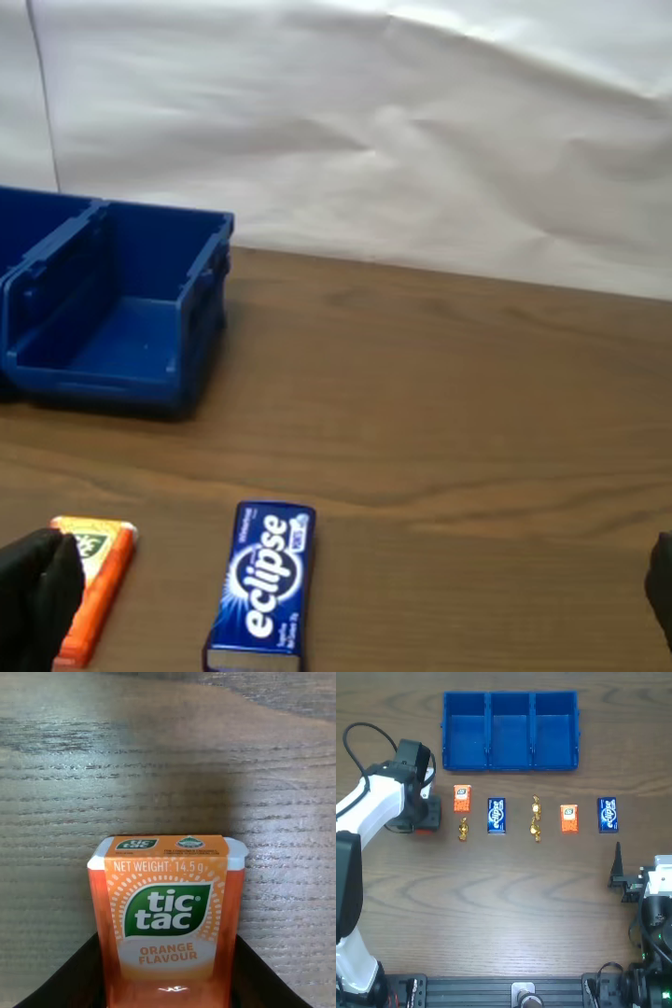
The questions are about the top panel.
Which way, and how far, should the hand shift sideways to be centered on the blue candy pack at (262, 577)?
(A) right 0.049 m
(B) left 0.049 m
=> B
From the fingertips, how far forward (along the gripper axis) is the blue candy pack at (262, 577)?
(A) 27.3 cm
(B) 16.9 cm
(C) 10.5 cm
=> C
